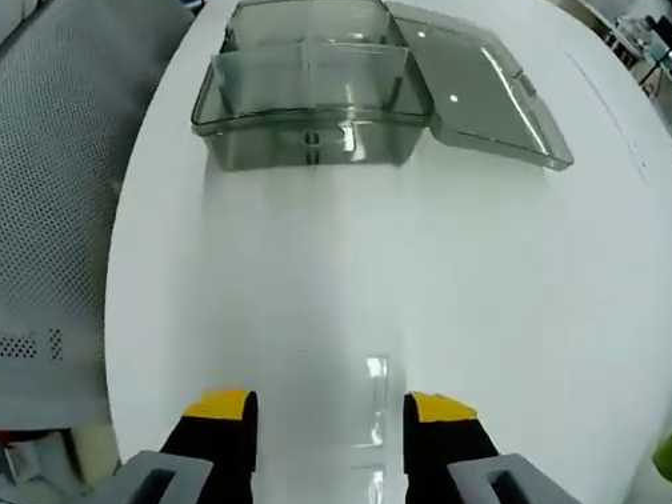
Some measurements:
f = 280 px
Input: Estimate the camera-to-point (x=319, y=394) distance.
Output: 4.8 inches.
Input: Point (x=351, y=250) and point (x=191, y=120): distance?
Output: 4.0 inches.
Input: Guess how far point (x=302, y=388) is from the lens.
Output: 4.8 inches.
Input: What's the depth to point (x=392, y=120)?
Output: 4.6 inches.
